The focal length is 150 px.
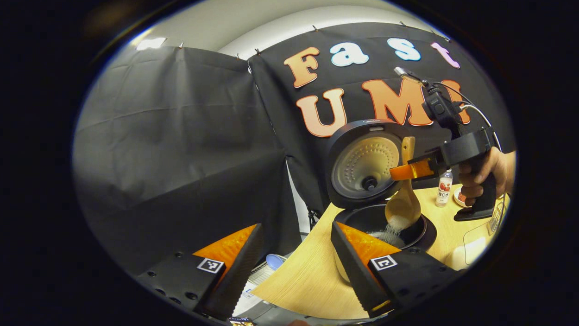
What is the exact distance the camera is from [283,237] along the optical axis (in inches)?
44.82

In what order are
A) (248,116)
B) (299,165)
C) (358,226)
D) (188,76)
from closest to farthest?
(358,226), (188,76), (248,116), (299,165)

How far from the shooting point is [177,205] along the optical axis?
1.457ft

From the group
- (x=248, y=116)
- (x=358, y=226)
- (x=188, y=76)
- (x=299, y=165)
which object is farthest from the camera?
(x=299, y=165)

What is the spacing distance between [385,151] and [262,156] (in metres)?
0.75

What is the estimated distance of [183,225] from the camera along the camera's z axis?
44.5cm

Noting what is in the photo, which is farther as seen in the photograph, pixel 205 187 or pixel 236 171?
pixel 236 171

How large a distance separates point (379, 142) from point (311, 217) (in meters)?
1.20

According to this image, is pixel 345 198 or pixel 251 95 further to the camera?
pixel 251 95

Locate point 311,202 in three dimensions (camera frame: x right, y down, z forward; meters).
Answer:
(0.190, 0.393, 1.233)

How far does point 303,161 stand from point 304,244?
757 millimetres

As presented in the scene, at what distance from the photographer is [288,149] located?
1.11 metres

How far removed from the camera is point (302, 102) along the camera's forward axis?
0.90 metres

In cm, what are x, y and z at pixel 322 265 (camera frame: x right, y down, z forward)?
(9.3, 33.1, 32.2)

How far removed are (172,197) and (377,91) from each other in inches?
43.08

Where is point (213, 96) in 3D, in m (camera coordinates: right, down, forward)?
(-0.433, -0.426, 0.683)

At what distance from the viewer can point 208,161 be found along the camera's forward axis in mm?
610

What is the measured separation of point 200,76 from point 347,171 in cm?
94.1

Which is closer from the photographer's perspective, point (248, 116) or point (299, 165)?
point (248, 116)

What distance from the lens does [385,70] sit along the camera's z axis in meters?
0.52

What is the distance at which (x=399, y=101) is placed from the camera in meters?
0.53

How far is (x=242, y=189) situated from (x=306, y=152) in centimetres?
56.1

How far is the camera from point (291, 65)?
84.7 centimetres
